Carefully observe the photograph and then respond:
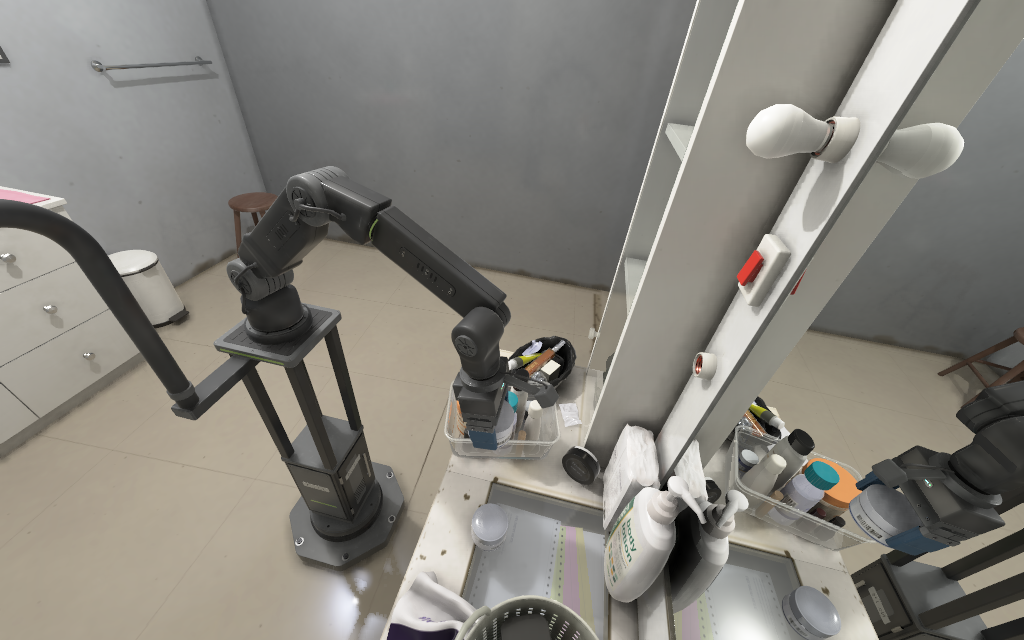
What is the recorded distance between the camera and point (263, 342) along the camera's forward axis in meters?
0.80

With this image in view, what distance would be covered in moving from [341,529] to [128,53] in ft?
8.51

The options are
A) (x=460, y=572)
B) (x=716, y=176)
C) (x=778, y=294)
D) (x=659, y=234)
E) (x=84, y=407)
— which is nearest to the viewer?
(x=778, y=294)

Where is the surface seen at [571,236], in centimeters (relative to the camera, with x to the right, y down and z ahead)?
(41.8, -58.6, 262.4)

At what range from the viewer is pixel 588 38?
196.1 centimetres

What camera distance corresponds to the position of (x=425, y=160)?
8.284 feet

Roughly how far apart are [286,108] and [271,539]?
2.59 metres

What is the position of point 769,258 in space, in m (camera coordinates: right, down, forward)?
(0.283, -0.068, 0.411)

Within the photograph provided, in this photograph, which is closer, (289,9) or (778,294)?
(778,294)

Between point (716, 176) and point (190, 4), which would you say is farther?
point (190, 4)

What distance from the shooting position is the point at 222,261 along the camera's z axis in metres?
2.68

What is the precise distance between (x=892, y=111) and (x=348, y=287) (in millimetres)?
2679

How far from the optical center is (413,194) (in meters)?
2.69

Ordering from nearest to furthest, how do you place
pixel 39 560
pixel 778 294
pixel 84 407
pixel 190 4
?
pixel 778 294
pixel 39 560
pixel 84 407
pixel 190 4

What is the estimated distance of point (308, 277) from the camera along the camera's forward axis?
2.62 m

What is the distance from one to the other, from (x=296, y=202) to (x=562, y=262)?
2337 mm

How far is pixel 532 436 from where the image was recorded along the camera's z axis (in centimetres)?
79.3

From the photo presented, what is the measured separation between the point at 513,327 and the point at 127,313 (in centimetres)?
191.2

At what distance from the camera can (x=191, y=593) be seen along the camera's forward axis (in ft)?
3.88

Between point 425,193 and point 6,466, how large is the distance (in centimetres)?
232.7

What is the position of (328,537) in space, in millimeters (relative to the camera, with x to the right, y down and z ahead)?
(-629, 746, 1281)

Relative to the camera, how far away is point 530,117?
7.341 ft
